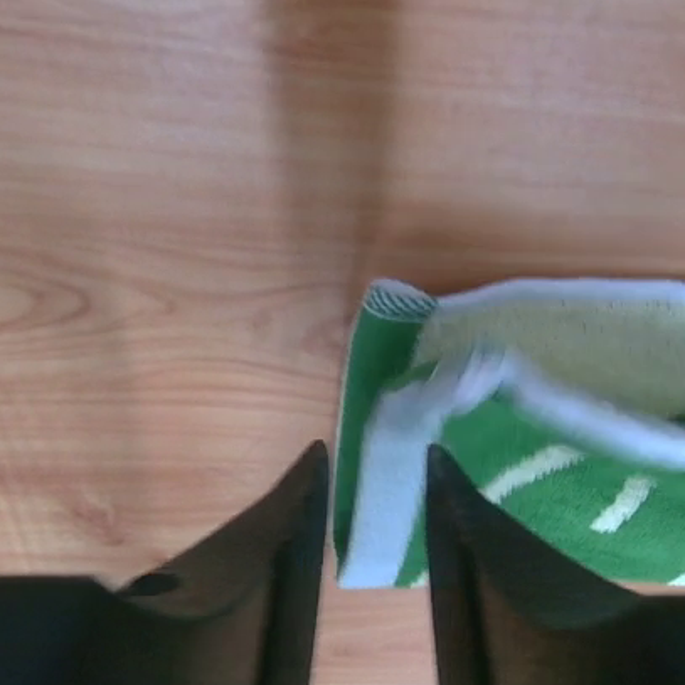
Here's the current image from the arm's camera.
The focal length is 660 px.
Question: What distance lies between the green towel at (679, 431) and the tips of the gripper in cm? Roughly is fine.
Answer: 8 centimetres

